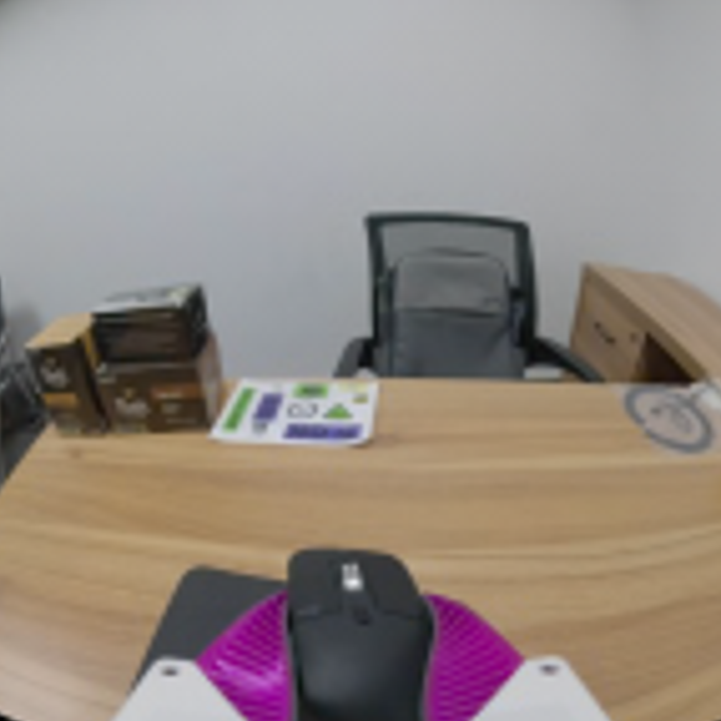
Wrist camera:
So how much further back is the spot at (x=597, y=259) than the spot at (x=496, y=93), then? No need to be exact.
0.3 m.
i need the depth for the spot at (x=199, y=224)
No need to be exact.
1.6 m.
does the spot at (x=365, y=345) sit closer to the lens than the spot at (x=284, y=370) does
Yes.
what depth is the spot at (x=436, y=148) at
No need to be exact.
1.5 m.
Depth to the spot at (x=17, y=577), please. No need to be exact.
0.3 m.
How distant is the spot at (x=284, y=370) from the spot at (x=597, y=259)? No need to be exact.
1.4 m.
